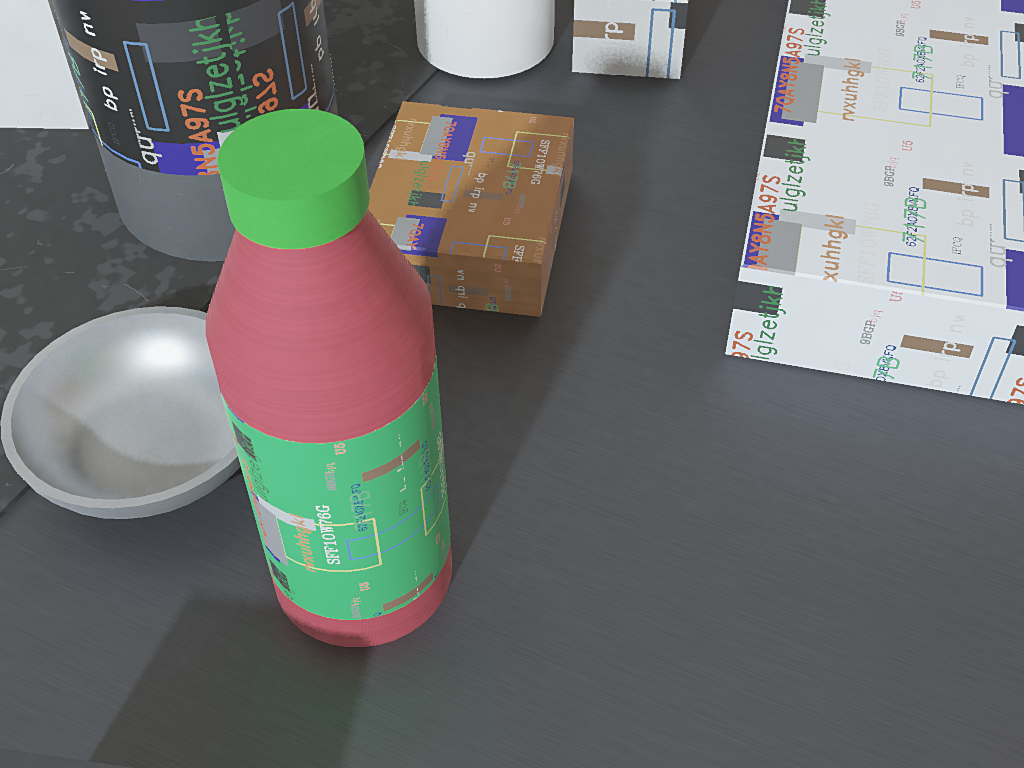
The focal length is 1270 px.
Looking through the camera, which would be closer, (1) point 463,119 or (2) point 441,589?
(2) point 441,589

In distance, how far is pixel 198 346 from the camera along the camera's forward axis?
415 mm

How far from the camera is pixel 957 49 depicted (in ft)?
1.57

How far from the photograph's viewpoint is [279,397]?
0.28 m

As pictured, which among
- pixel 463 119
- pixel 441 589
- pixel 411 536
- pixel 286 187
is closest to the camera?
pixel 286 187

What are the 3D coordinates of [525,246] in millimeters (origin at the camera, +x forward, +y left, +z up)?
(430, -5, 47)

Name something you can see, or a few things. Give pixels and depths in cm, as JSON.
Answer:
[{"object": "box", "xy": [476, 201], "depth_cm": 44.6}, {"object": "bottle", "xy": [330, 384], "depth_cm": 27.8}]

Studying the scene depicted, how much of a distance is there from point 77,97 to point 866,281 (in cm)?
31.4

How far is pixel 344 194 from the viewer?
25.7cm

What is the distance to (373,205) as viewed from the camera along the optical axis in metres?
0.45

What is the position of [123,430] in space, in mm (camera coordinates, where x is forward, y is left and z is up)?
(405, 124, -15)

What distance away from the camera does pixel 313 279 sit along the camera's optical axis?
0.877ft

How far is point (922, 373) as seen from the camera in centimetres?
41.7

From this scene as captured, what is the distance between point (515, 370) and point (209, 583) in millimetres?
123

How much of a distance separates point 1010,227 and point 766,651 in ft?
0.54

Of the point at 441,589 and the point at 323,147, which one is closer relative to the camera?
the point at 323,147

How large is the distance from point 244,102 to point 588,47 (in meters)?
0.17

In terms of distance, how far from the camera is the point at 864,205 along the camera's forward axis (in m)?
0.42
